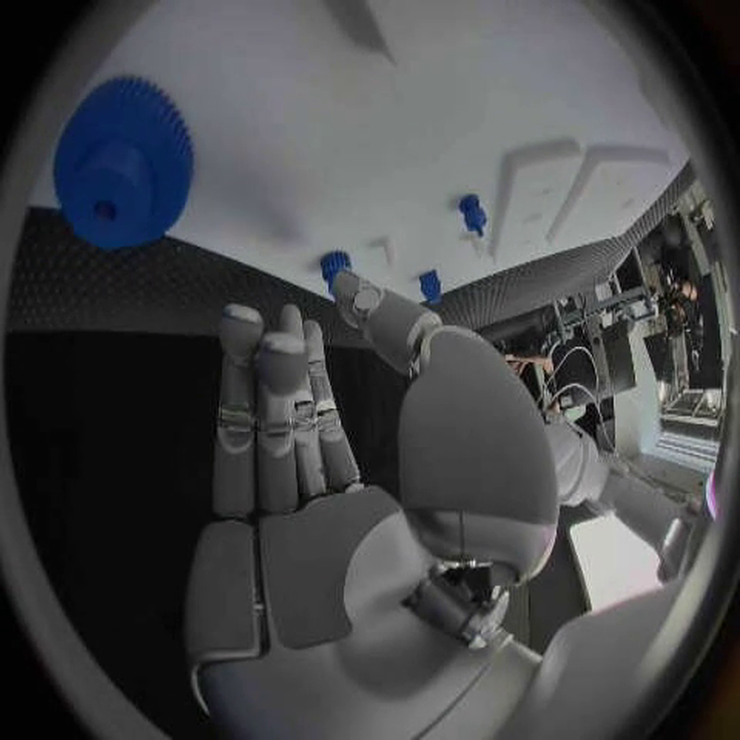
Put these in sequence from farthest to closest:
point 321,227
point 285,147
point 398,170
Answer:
point 321,227 → point 398,170 → point 285,147

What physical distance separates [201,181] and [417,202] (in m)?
0.112

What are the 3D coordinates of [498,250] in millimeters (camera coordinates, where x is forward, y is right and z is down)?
(159, 126, -90)

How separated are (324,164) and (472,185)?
0.085 metres

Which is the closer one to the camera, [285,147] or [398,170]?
[285,147]

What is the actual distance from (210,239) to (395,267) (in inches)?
5.62

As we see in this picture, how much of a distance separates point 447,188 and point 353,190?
55 millimetres

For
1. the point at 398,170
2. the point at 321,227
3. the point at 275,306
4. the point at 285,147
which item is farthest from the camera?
the point at 275,306

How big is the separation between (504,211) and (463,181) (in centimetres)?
4.2

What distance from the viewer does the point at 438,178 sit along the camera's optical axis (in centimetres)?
9.0

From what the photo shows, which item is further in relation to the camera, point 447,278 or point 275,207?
point 447,278

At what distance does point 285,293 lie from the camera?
0.174 metres

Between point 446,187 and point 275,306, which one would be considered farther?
point 275,306

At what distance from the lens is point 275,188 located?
0.255ft

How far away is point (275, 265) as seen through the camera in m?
0.132

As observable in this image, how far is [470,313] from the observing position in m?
0.409

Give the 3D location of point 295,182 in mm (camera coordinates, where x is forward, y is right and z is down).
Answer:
(78, -31, -69)

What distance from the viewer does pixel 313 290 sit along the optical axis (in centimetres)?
18.1

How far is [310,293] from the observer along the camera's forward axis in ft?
0.611

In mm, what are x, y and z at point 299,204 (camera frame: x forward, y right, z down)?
(91, -32, -68)

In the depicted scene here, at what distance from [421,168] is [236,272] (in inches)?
5.02

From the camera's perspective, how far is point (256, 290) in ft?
0.508

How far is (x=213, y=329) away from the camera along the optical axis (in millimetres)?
192
